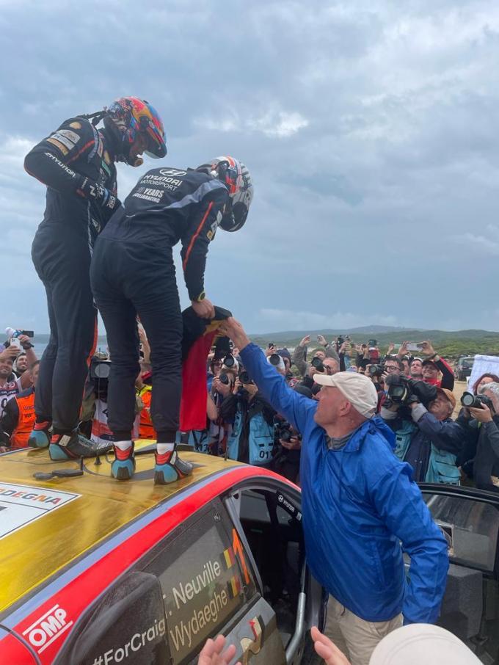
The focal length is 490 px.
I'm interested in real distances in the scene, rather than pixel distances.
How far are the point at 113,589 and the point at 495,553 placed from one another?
7.96 feet

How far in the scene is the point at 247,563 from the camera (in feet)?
7.36

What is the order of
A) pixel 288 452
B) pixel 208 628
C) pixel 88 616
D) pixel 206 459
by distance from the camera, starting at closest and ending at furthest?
pixel 88 616, pixel 208 628, pixel 206 459, pixel 288 452

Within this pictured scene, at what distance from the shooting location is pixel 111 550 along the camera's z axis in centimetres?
157

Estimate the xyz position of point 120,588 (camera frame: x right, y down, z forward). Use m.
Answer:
(-0.38, 0.76, 1.48)

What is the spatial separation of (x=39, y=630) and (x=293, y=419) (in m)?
2.12

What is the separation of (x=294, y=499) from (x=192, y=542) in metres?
1.17

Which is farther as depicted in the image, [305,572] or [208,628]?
[305,572]

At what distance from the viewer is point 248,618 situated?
2.06 metres

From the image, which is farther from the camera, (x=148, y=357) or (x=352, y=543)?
(x=148, y=357)

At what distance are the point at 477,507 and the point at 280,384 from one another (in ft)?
4.66

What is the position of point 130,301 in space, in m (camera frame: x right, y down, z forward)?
(-0.63, -0.17, 2.65)

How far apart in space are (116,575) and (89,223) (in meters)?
2.02

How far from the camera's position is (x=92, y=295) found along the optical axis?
2.83m

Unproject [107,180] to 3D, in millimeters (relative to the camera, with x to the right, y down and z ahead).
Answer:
(-855, -917, 2977)

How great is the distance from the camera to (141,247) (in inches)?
97.0

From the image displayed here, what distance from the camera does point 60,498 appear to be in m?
1.89

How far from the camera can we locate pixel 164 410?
8.19ft

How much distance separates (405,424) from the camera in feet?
16.9

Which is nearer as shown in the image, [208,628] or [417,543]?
[208,628]

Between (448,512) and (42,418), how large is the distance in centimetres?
260

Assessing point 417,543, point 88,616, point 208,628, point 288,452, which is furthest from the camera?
point 288,452

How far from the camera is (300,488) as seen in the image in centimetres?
309
